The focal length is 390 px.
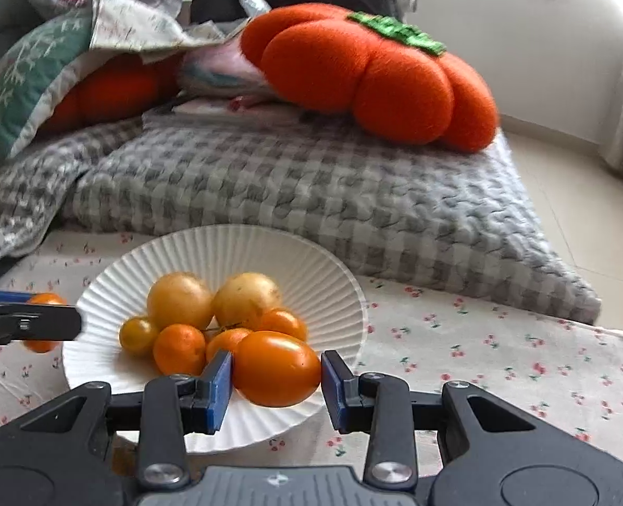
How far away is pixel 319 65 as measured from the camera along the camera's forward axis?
1.269 feet

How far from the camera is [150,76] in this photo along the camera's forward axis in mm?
554

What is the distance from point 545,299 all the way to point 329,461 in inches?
9.55

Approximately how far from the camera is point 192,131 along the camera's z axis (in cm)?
46.7

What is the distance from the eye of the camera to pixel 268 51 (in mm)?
408

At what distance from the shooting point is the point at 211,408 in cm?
9.1

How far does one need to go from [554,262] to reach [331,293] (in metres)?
0.224

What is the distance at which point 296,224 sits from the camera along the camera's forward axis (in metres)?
0.355

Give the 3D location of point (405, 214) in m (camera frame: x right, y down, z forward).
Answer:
(0.085, -0.035, 0.341)

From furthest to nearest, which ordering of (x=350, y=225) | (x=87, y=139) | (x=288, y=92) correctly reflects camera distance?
(x=87, y=139) → (x=288, y=92) → (x=350, y=225)

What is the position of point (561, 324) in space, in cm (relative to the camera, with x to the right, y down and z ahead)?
(23.1, 6.2, 29.8)

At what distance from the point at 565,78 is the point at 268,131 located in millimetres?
2049

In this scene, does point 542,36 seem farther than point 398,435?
Yes

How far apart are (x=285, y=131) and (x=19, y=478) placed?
18.23 inches

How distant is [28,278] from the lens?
0.337 metres

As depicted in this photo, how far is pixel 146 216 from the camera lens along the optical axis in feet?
1.275

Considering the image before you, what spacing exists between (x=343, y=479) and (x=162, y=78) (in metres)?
0.666

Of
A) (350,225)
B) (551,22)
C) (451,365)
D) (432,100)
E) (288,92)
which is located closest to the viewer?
(451,365)

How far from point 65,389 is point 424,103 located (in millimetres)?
431

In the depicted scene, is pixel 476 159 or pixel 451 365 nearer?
pixel 451 365

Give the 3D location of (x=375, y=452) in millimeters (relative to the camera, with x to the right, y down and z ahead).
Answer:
(12, 36, 64)

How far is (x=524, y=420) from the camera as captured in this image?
6.9 centimetres

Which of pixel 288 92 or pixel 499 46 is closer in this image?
pixel 288 92
